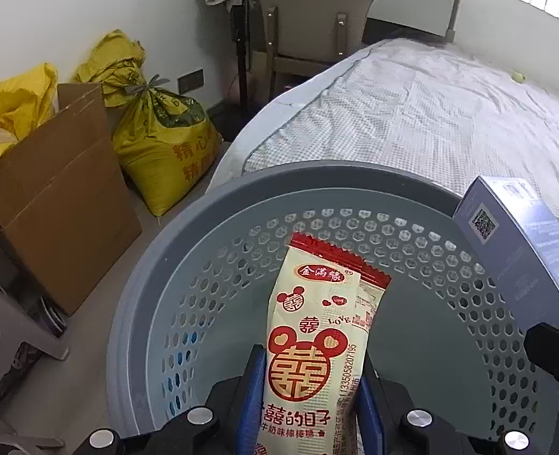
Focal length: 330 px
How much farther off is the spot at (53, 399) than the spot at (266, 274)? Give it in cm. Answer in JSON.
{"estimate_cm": 40.0}
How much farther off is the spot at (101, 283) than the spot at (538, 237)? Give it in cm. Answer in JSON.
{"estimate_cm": 83.0}
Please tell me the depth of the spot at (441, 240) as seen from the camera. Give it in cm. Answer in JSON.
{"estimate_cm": 23.4}
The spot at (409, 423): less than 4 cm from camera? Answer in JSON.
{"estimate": false}
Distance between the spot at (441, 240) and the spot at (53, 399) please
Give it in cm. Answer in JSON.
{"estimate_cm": 99.0}
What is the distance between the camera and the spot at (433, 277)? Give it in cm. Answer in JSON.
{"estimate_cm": 25.2}
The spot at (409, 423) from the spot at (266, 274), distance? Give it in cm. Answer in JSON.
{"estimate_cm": 20.6}
